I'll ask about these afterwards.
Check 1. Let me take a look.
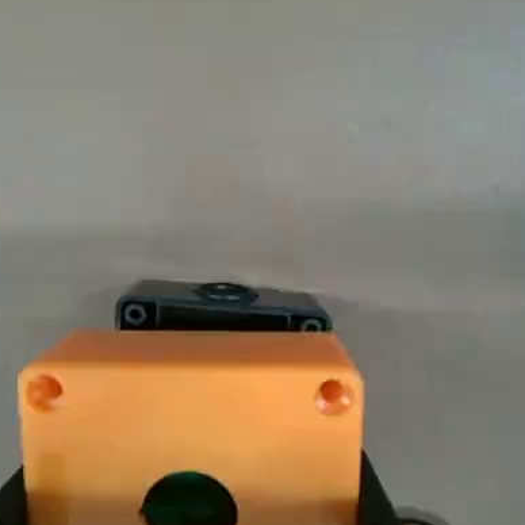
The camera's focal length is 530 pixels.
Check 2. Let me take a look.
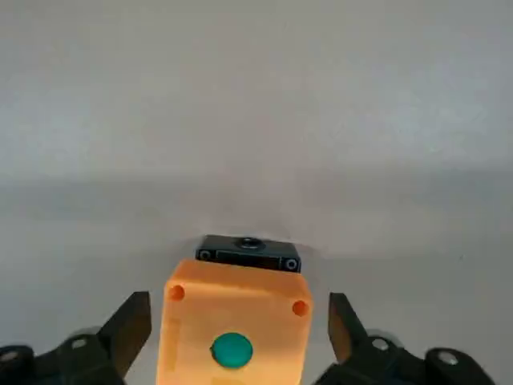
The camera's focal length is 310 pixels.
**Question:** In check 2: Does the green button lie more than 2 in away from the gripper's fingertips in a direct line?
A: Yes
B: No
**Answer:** B

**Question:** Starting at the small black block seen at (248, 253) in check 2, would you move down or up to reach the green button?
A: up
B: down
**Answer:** B

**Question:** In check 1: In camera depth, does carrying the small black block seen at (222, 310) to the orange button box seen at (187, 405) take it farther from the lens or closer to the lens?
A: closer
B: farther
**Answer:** A

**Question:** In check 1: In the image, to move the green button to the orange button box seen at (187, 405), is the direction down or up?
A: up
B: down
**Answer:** A

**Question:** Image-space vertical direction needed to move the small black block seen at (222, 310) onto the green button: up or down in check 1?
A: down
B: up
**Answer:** A

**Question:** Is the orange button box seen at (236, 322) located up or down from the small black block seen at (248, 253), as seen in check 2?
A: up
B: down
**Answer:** B

